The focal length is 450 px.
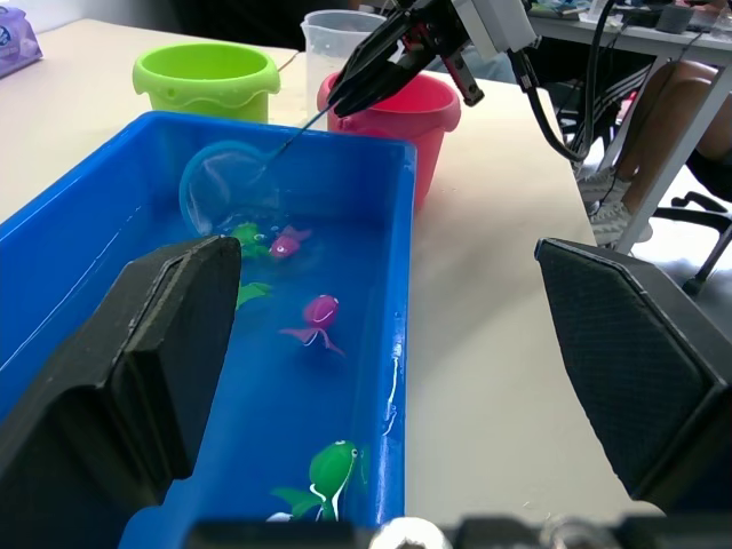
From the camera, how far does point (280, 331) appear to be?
238mm

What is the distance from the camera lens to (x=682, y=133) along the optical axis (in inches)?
42.36

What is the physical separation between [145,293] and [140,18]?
0.980m

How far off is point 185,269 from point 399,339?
4.48 inches

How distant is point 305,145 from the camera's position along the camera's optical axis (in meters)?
0.288

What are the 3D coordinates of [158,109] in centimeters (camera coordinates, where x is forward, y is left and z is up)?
(33.4, 15.6, 12.6)

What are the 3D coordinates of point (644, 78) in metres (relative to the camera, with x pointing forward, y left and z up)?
(1.260, -0.799, 0.565)

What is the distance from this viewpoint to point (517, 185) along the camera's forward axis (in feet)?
1.404

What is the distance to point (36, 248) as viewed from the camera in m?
0.216

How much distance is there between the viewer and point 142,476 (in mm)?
62

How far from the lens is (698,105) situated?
1054 mm

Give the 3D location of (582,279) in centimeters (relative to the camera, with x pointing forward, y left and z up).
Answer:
(8.1, -3.9, -0.1)

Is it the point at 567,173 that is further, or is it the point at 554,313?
the point at 567,173

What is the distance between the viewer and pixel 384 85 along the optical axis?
0.276 m

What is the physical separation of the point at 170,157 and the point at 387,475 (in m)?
0.269

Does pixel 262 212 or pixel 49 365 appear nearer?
pixel 49 365

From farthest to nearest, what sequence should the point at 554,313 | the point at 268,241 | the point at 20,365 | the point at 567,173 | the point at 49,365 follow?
the point at 567,173, the point at 268,241, the point at 20,365, the point at 554,313, the point at 49,365

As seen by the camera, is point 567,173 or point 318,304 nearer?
point 318,304

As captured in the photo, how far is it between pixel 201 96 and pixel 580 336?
315mm

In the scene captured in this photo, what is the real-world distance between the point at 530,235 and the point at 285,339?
23.0 cm

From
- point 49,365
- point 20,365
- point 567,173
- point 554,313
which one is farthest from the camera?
point 567,173

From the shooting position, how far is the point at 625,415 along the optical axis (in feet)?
0.226

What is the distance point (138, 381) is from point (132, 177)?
268mm
